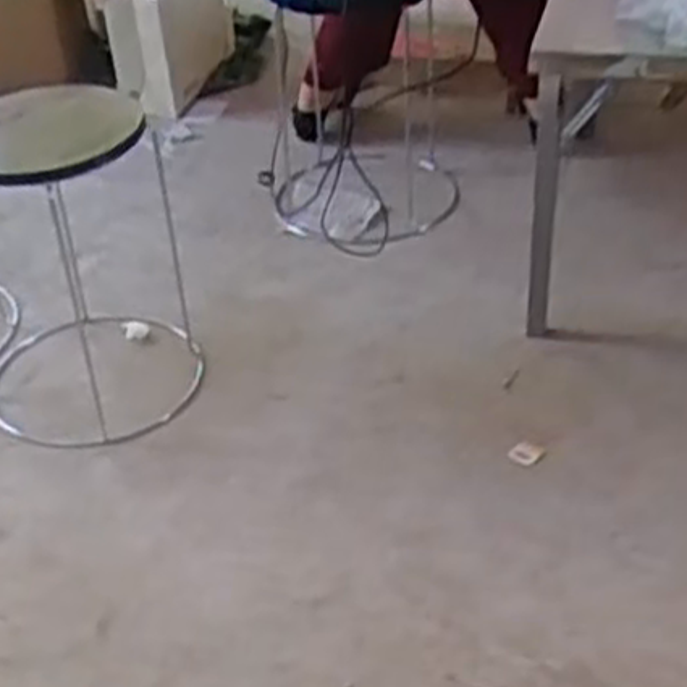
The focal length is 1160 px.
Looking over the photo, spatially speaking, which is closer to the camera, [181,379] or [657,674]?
[657,674]

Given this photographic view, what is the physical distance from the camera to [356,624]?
50.97 inches

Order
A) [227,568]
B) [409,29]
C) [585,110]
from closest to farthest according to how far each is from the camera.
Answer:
[227,568] < [585,110] < [409,29]

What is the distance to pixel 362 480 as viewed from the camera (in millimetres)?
1440

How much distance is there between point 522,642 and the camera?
125.4cm

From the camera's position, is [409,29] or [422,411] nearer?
[422,411]

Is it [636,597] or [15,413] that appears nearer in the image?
[636,597]

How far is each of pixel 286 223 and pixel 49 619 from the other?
2.838 ft

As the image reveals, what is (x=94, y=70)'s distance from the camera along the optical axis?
2534 mm

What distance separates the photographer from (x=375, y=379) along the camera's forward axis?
64.48 inches

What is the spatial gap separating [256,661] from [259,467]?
31.3 centimetres

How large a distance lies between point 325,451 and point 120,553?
0.294m

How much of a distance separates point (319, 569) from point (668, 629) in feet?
1.308

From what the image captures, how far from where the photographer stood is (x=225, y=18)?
233.0 centimetres

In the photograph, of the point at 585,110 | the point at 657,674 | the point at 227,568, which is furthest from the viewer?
the point at 585,110

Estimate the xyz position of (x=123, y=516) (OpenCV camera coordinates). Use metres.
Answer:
(-0.283, 0.222, 1.461)

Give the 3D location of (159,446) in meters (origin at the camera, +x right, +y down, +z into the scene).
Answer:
(-0.251, 0.141, 1.553)

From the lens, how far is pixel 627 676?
1224mm

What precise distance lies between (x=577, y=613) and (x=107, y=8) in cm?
151.0

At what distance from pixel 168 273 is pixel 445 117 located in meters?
0.580

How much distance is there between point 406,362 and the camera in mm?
1657

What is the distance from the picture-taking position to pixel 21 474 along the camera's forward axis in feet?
4.991

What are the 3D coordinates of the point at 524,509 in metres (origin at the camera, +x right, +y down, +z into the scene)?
(0.220, 0.204, 1.415)
